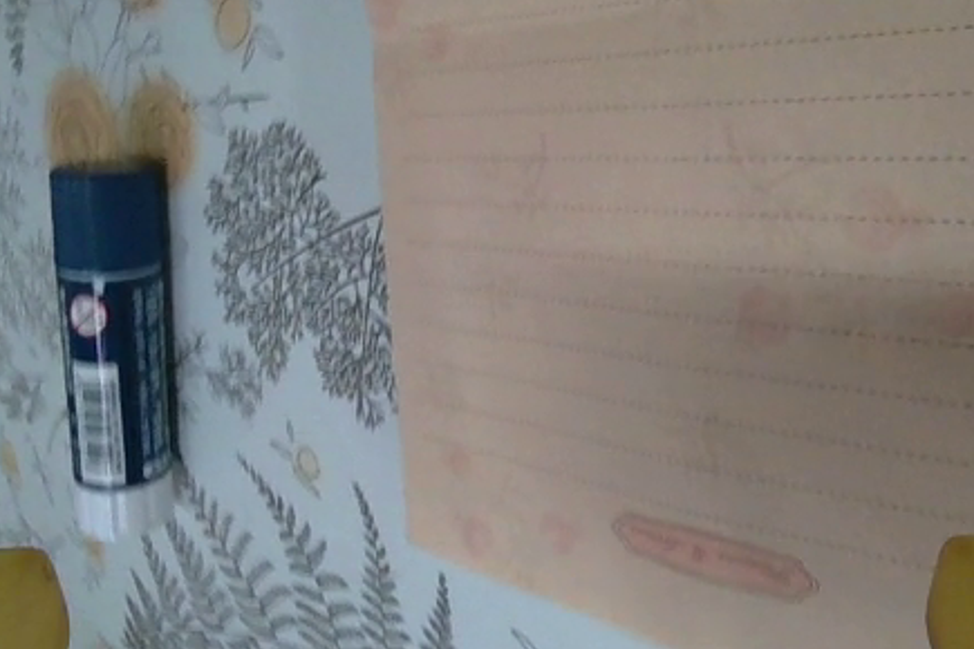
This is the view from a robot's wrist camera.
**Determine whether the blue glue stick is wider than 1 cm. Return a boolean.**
true

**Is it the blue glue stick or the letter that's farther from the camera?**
The blue glue stick.

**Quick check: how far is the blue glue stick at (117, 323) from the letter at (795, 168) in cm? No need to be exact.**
~16 cm

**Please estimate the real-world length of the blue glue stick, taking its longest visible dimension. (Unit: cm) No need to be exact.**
Estimated 8 cm.

